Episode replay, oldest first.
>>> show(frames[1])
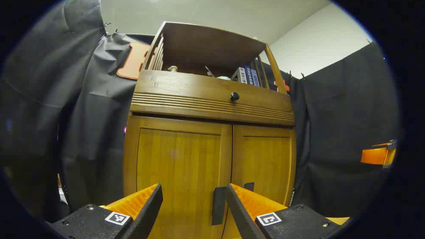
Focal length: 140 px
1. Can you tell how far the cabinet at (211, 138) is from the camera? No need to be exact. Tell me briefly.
Estimated at 341 mm.
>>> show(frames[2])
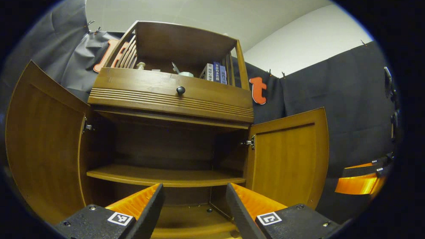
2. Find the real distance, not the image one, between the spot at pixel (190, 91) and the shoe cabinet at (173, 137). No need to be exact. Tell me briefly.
That's roughly 358 mm.
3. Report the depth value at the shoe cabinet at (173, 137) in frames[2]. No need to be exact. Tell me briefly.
Approximately 659 mm.
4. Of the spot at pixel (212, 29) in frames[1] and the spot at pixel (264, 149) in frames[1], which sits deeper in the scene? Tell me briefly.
The spot at pixel (212, 29) in frames[1] lies farther out.
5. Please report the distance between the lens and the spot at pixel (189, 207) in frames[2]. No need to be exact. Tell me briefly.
I'd say 639 mm.
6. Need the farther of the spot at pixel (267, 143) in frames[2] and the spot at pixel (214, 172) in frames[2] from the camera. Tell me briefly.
The spot at pixel (214, 172) in frames[2] is deeper.
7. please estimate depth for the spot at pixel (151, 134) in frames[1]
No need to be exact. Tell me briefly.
About 293 mm.
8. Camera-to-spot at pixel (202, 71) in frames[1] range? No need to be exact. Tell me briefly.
Its depth is about 785 mm.
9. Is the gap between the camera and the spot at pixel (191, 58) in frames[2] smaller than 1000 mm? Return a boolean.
True
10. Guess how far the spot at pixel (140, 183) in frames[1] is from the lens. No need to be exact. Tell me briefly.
The depth is 253 mm.
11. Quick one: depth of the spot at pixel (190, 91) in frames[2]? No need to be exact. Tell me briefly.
That's 395 mm.
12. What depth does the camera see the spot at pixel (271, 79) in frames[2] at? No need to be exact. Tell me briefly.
Approximately 1138 mm.
